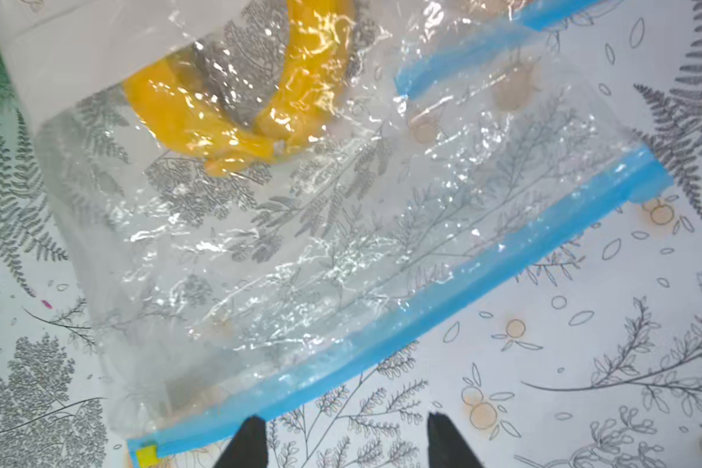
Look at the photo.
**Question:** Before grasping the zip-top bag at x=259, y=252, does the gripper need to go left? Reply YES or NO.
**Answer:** YES

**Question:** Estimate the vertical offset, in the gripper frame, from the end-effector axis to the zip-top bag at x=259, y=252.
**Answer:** down by 0.027 m

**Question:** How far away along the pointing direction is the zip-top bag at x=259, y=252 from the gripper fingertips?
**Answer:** 0.122 m

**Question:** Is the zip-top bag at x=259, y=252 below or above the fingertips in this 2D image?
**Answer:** above

